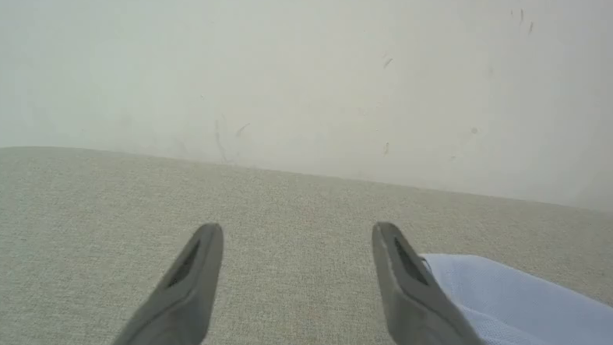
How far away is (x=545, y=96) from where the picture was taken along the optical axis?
0.563 m

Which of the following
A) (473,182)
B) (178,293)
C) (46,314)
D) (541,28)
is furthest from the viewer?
(473,182)

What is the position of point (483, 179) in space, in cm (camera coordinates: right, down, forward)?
(29.2, 1.2, 63.1)

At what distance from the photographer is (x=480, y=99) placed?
56.8 cm

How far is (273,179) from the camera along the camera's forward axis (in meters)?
0.432

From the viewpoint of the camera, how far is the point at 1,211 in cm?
32.4

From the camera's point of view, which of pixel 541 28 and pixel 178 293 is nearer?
pixel 178 293

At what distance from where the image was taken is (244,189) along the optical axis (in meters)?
0.404

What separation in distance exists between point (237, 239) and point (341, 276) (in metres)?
0.091

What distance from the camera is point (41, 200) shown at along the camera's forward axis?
0.345m

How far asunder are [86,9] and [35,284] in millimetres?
423

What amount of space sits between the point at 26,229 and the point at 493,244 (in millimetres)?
398

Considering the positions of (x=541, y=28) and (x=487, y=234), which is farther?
(x=541, y=28)

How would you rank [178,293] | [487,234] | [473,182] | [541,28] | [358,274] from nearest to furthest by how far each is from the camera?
1. [178,293]
2. [358,274]
3. [487,234]
4. [541,28]
5. [473,182]

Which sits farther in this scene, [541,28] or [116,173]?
[541,28]

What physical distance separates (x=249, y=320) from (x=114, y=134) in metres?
0.486

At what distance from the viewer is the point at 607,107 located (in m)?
0.565

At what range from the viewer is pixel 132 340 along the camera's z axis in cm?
6.6

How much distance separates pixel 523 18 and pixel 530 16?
10 millimetres

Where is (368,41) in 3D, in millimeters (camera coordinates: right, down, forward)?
(85, -183, 536)

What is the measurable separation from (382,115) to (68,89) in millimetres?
478

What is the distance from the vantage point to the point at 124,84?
1.890 feet

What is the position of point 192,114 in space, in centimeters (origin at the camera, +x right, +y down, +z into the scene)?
(-17.7, -9.0, 59.8)
